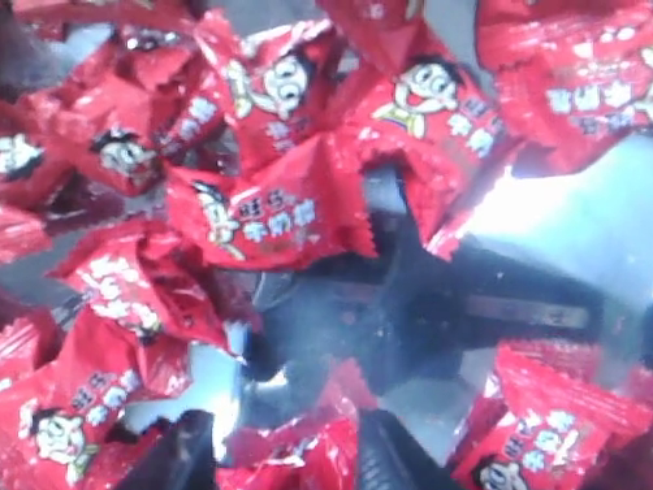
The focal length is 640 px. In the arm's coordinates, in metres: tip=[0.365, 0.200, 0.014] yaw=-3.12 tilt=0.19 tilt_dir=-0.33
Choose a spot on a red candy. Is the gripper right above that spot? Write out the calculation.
Red candy: at (292, 215)
Going straight down, the gripper lands at: (310, 390)
Error right in the image ≈ -0.002 m
Error up in the image ≈ 0.044 m
Image right, in the arm's axes = (cos(yaw), sin(yaw)) = (cos(-3.12), sin(-3.12)) = (-1.000, -0.022)
Image up, in the arm's axes = (-sin(yaw), cos(yaw)) = (0.022, -1.000)
Move = error right × image right + error up × image up = -0.002 × (-1.000, -0.022) + 0.044 × (0.022, -1.000) = (0.003, -0.044) m
New position = tip + move = (0.365, 0.200) + (0.003, -0.044) = (0.368, 0.156) m
Length of the move = √(0.003² + (-0.044)²) = 0.044 m
Lined up (within 0.02 m)? 0.044 ≥ 0.02, so no
